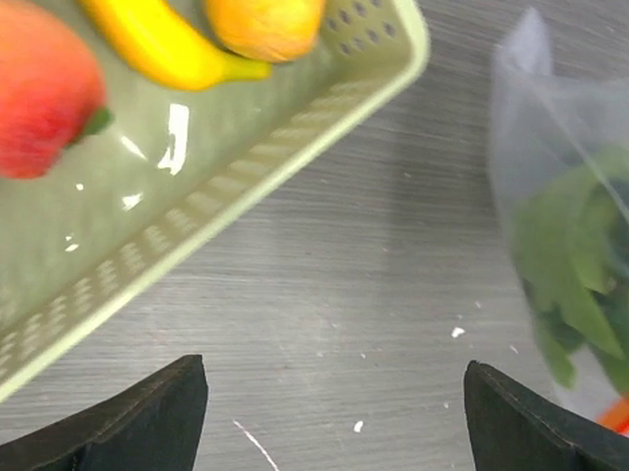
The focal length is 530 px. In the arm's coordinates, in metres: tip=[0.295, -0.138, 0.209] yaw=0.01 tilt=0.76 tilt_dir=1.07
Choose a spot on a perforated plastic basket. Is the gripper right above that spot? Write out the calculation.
Perforated plastic basket: at (36, 260)
Where the gripper would land: (201, 267)
Gap right in the picture ≈ -0.088 m
Gap up in the picture ≈ 0.010 m
Picture right, in the arm's axes = (cos(yaw), sin(yaw)) = (cos(0.01), sin(0.01)) = (1.000, 0.010)
Picture up, in the arm's axes = (-sin(yaw), cos(yaw)) = (-0.010, 1.000)
Move = gap right × picture right + gap up × picture up = -0.088 × (1.000, 0.010) + 0.010 × (-0.010, 1.000) = (-0.088, 0.009) m
Goal = tip + move = (0.295, -0.138) + (-0.088, 0.009) = (0.207, -0.129) m
Distance to move = √((-0.088)² + 0.009²) = 0.088 m
Lined up (within 0.02 m)? 0.088 ≥ 0.02, so no
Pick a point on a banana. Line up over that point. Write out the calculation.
Banana: at (151, 38)
Where the gripper would land: (201, 267)
Gap right in the picture ≈ -0.026 m
Gap up in the picture ≈ 0.117 m
Picture right, in the arm's axes = (cos(yaw), sin(yaw)) = (cos(0.01), sin(0.01)) = (1.000, 0.010)
Picture up, in the arm's axes = (-sin(yaw), cos(yaw)) = (-0.010, 1.000)
Move = gap right × picture right + gap up × picture up = -0.026 × (1.000, 0.010) + 0.117 × (-0.010, 1.000) = (-0.027, 0.117) m
Goal = tip + move = (0.295, -0.138) + (-0.027, 0.117) = (0.268, -0.021) m
Distance to move = √((-0.027)² + 0.117²) = 0.120 m
Already lined up (within 0.02 m)? 0.120 ≥ 0.02, so no
